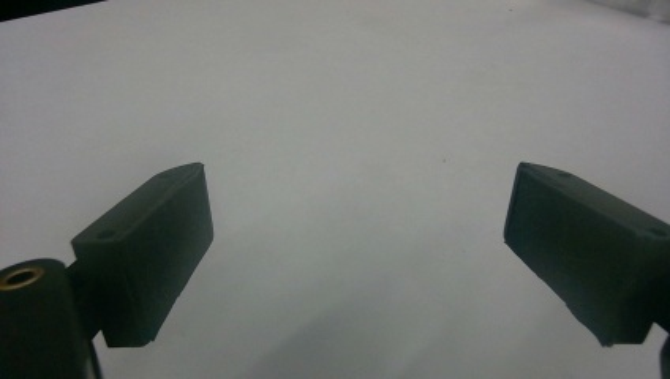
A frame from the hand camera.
From where the picture was taken, pixel (357, 73) is about 26 cm away.
From where the picture was taken, pixel (236, 76) is about 25 cm away.
From where the picture was taken, pixel (438, 316) is about 13 cm away.
From where the picture was taken, pixel (119, 221) is about 7 cm away.
From where the picture was taken, pixel (240, 267) is about 15 cm away.
From where the picture was taken, pixel (637, 256) is about 6 cm away.
